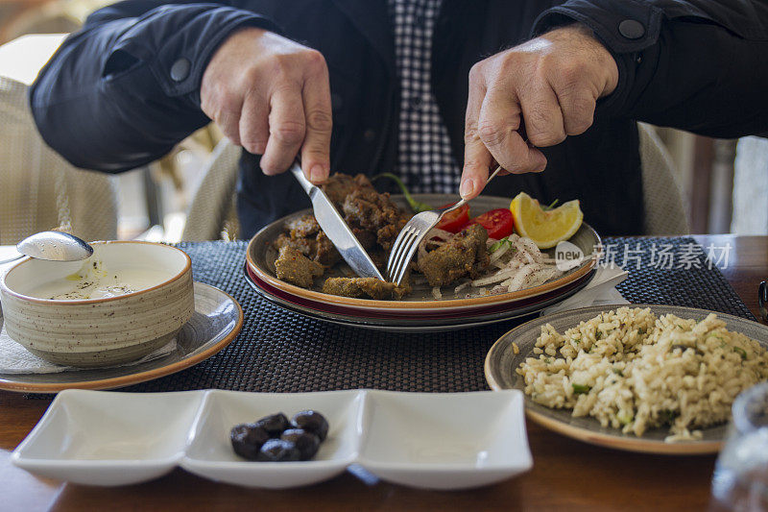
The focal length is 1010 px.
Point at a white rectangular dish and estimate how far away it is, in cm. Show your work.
Position in the image: (211, 417)
Edges: (27, 436), (526, 436)
Apparent span = 526 - 27 = 499 px
Actual span ≈ 29.5 cm
Distance from the camera = focal length * actual span / apparent span = 1010 * 29.5 / 499 = 59.7 cm
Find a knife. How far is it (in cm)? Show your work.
Position in the image: (337, 228)
Edges: (293, 164), (381, 280)
Apparent span = sqrt((381 - 293)^2 + (280 - 164)^2) = 146 px
Actual span ≈ 11.9 cm
Distance from the camera = focal length * actual span / apparent span = 1010 * 11.9 / 146 = 82.3 cm
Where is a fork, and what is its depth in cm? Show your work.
Position in the image: (416, 237)
Edges: (387, 278), (499, 165)
Apparent span = sqrt((499 - 387)^2 + (278 - 165)^2) = 159 px
Actual span ≈ 12.6 cm
Distance from the camera = focal length * actual span / apparent span = 1010 * 12.6 / 159 = 80.0 cm
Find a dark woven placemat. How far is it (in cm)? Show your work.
Position in the image: (403, 353)
Edges: (130, 387), (730, 286)
Apparent span = sqrt((730 - 130)^2 + (387 - 286)^2) = 608 px
Actual span ≈ 44.9 cm
Distance from the camera = focal length * actual span / apparent span = 1010 * 44.9 / 608 = 74.6 cm
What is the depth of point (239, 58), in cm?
88.9
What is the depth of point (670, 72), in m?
0.905
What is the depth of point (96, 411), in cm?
61.9
